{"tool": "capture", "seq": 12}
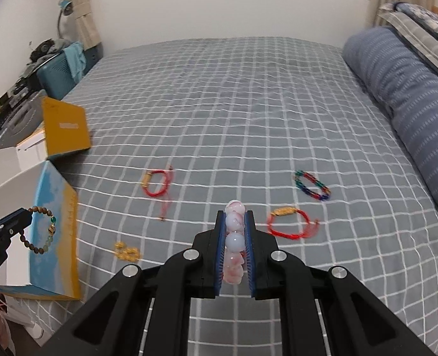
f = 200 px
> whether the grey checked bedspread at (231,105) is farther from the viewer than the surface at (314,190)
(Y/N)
Y
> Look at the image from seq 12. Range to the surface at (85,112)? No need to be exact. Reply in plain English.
That's 44 centimetres.
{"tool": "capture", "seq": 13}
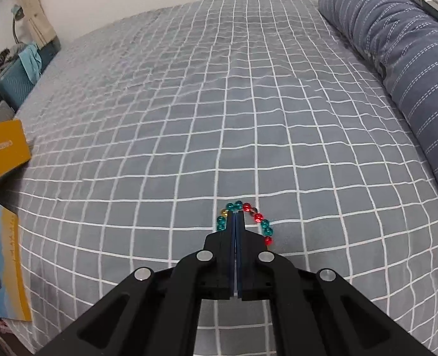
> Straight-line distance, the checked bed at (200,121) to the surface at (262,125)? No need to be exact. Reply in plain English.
That's roughly 10 centimetres.
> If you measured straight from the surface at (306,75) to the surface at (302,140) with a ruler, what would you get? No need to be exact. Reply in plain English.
19 centimetres or so.
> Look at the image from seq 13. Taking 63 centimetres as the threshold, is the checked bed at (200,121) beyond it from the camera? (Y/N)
N
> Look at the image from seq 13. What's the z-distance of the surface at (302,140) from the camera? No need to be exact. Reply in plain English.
Around 25 centimetres.
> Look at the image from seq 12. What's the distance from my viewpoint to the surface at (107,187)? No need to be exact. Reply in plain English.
It's roughly 36 centimetres from the lens.
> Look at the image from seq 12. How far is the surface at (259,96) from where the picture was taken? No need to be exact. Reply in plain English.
Roughly 55 centimetres.
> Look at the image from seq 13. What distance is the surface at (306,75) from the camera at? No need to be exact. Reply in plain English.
34 centimetres from the camera.
